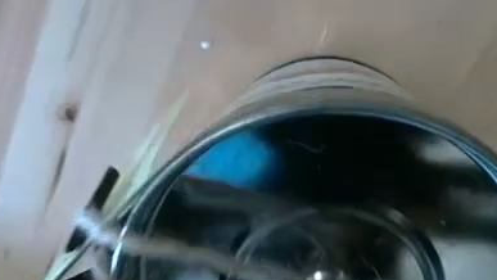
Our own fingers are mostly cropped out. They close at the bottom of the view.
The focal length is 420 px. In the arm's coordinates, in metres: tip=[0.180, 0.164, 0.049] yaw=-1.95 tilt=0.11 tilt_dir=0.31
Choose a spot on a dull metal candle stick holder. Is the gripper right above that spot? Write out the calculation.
Dull metal candle stick holder: pixel (330, 267)
Spot straight below the gripper: (332, 266)
Error right in the picture ~ -0.001 m
Error up in the picture ~ 0.014 m
Picture right, in the arm's axes = (cos(yaw), sin(yaw)) = (cos(-1.95), sin(-1.95)) = (-0.370, -0.929)
Picture up, in the arm's axes = (-sin(yaw), cos(yaw)) = (0.929, -0.370)
Move = error right * picture right + error up * picture up = -0.001 * (-0.370, -0.929) + 0.014 * (0.929, -0.370) = (0.013, -0.004) m
New position = tip + move = (0.180, 0.164) + (0.013, -0.004) = (0.193, 0.160) m
Distance to move = sqrt(0.013**2 + (-0.004)**2) = 0.014 m
Lined up (within 0.02 m)? 0.014 < 0.02, so yes
